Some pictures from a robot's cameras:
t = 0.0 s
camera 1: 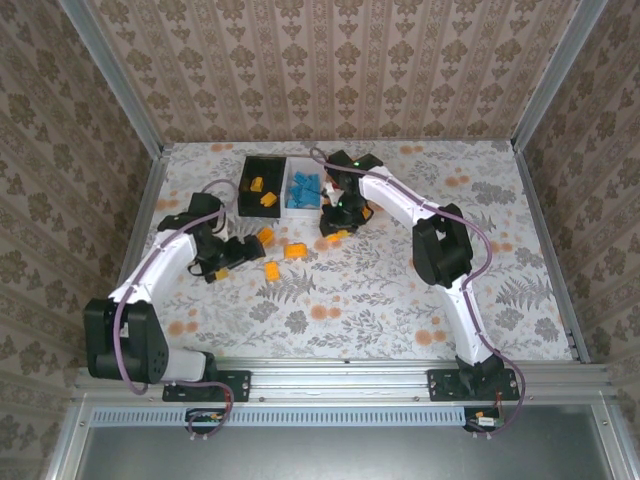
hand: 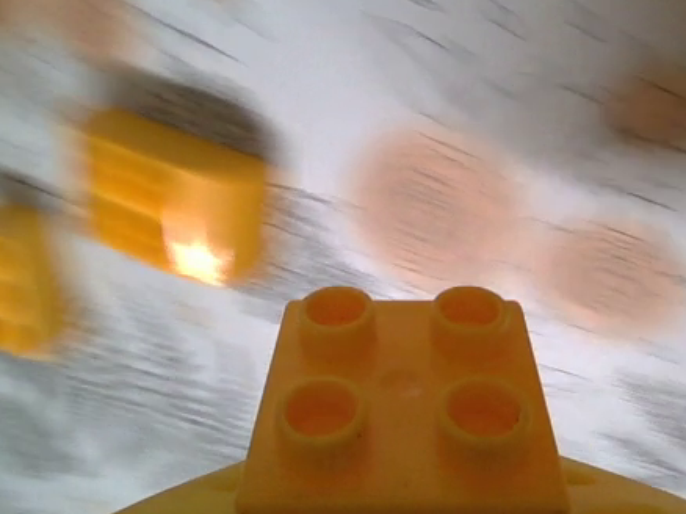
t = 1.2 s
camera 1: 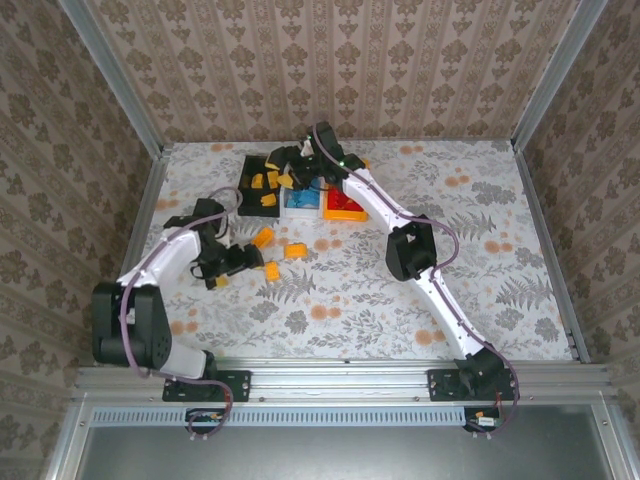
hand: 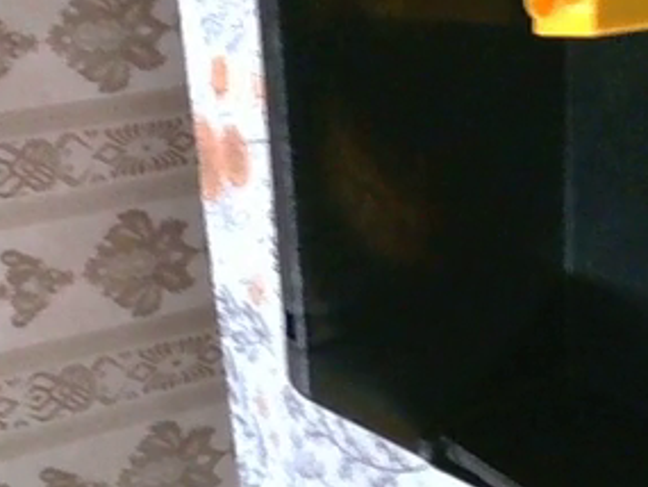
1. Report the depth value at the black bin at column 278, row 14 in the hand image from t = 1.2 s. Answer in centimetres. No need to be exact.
18 centimeters.
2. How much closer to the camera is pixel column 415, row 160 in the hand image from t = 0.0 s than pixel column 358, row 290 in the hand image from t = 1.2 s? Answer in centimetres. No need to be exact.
7 centimeters.
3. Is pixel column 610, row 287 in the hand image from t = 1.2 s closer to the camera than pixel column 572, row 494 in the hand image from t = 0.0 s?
No.
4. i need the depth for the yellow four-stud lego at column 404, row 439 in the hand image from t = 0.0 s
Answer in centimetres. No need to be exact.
7 centimeters.
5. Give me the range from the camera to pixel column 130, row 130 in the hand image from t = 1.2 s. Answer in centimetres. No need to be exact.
54 centimeters.
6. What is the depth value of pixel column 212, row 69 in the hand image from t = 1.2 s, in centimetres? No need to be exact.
43 centimeters.
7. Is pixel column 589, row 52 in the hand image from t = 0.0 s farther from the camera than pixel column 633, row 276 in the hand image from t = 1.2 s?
No.
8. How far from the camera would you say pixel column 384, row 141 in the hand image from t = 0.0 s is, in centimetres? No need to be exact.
14 centimeters.
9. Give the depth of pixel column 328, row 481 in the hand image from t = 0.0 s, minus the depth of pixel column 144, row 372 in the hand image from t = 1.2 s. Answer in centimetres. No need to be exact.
-50 centimeters.
